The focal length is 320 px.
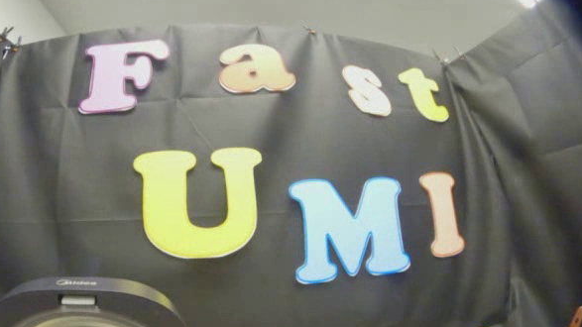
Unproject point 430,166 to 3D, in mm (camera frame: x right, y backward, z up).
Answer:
(540, -1127, 13)

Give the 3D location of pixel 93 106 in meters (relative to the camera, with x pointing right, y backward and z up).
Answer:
(-0.600, -0.859, 0.235)

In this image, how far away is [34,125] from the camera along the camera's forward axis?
773mm

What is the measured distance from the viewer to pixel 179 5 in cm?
250.1

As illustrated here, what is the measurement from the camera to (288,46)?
120.1 centimetres

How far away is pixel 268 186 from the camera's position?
89.8 cm

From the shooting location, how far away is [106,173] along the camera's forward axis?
0.78m

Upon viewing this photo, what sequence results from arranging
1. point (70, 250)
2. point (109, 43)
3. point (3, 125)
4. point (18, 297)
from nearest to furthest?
1. point (18, 297)
2. point (70, 250)
3. point (3, 125)
4. point (109, 43)

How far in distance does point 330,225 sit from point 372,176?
24.5 centimetres

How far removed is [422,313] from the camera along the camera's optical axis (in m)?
0.88

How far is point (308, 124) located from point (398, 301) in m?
0.68

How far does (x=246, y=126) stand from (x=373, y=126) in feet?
1.52

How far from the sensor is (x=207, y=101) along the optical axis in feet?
3.19

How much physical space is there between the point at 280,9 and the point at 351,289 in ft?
8.85

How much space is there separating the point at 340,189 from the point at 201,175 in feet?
1.36

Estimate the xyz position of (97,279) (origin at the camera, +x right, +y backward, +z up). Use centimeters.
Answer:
(-18.1, -24.2, -12.7)

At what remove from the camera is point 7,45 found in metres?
0.88

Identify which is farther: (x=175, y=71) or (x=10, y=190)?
(x=175, y=71)

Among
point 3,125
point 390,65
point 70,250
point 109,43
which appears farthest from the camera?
point 390,65

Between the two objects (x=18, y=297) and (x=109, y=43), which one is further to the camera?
(x=109, y=43)

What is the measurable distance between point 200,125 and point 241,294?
0.56 m

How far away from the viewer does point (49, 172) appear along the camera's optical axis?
725 millimetres

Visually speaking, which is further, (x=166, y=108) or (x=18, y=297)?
(x=166, y=108)
